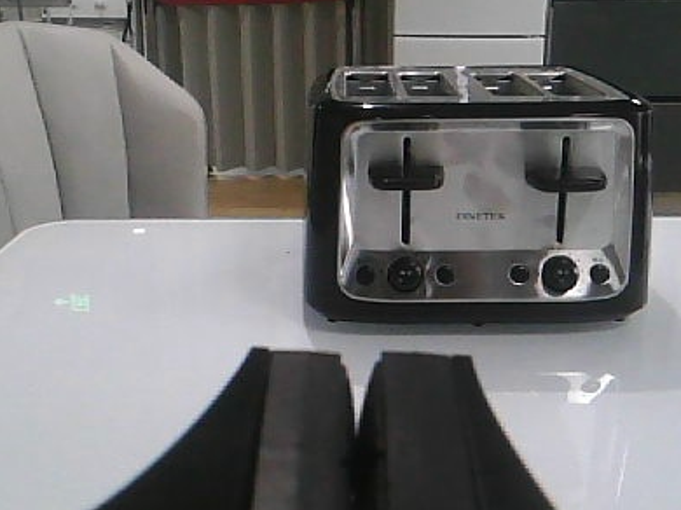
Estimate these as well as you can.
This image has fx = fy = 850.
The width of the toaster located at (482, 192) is 25 cm.
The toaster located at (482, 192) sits 63 cm from the camera.
